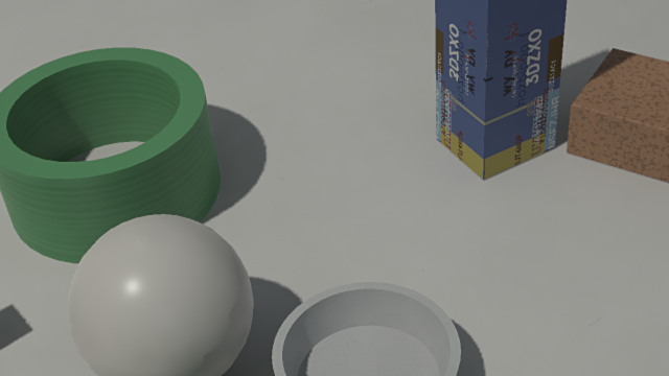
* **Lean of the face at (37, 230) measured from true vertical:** 0°
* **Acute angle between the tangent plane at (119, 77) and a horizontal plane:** 90°
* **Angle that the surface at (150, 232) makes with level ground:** 9°
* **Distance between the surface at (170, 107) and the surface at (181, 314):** 16.2 cm
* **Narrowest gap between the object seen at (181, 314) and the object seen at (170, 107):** 3.3 cm
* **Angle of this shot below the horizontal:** 40°
